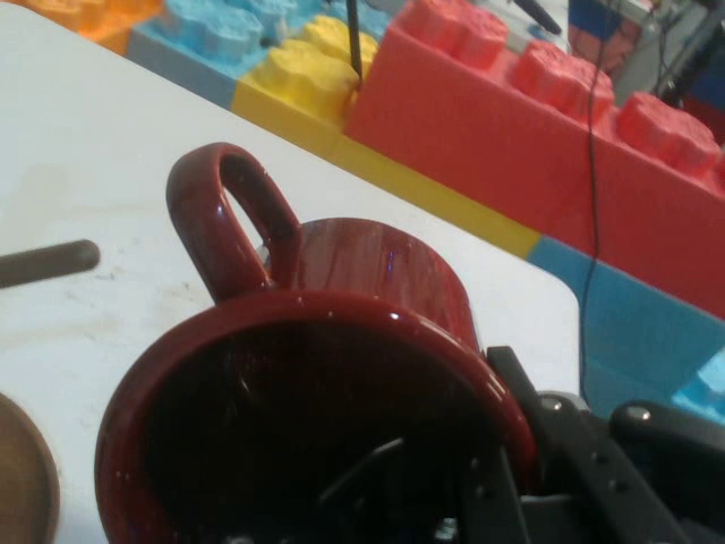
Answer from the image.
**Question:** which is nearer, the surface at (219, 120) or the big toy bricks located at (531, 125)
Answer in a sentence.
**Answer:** Comparing the surface at (219, 120) with the big toy bricks located at (531, 125), the nearer to the camera is the surface at (219, 120).

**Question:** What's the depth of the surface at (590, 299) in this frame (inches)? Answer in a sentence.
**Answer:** From the viewpoint of this photo, the surface at (590, 299) is 37.5 in away.

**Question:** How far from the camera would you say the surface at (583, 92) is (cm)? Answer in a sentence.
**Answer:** From where the picture was taken, the surface at (583, 92) is about 82.0 cm away.

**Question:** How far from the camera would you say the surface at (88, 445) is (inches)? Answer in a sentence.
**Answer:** The surface at (88, 445) is at a depth of 13.2 in.

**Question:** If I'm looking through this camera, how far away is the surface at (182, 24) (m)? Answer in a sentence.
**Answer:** Seen from the camera, the surface at (182, 24) lies at a depth of 0.874 m.

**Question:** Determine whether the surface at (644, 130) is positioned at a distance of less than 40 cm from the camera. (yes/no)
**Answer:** No

